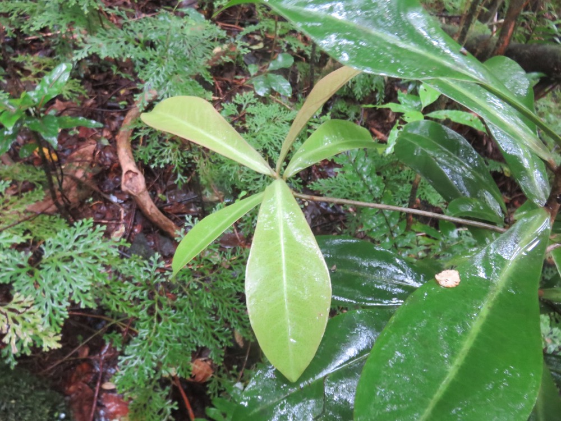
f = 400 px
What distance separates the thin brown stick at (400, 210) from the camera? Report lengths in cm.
26.4 cm
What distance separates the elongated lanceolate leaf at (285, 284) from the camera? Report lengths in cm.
23.7 cm
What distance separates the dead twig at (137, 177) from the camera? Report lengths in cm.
52.6 cm
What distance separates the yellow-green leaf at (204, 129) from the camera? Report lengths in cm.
29.6 cm
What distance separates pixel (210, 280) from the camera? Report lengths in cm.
45.0 cm
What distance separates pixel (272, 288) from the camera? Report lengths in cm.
23.6 cm
